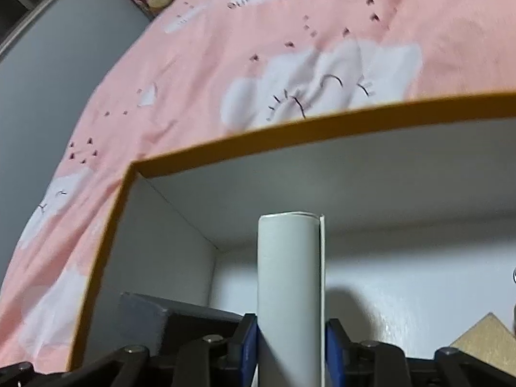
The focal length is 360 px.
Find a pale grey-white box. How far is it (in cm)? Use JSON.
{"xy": [290, 302], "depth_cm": 13.2}
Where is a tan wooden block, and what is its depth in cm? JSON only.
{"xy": [501, 354], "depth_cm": 14.7}
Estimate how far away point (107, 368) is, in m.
0.08
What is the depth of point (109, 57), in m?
1.51
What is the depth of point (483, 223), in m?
0.22
